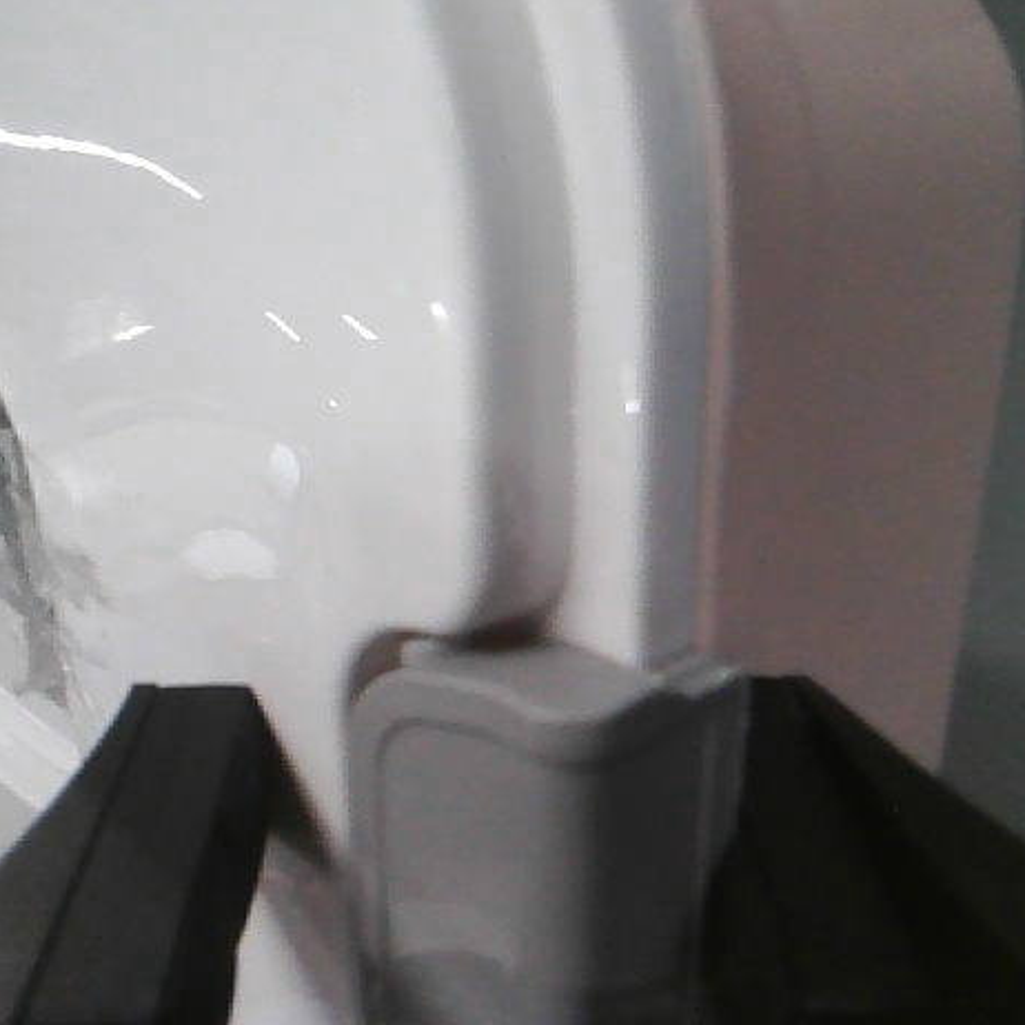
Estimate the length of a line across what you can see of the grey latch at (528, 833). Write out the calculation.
Actual size: about 3.2 cm
Opposite edges: (349, 833), (731, 833)
Apparent size = 731 - 349 = 382 px
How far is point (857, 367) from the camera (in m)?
0.099
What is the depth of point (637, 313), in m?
0.080
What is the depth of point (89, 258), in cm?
11.0
